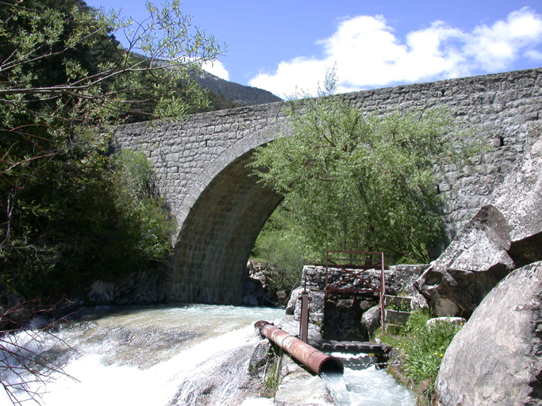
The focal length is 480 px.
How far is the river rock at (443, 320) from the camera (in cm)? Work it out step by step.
Edge pixels: (426, 322), (466, 321)
Real size ≈ 32.9 cm
Apparent size = √((466 - 426)² + (322 - 321)²) = 40 px
Depth = focal length × real size / apparent size = 480 × 32.9 / 40 = 394.8 cm
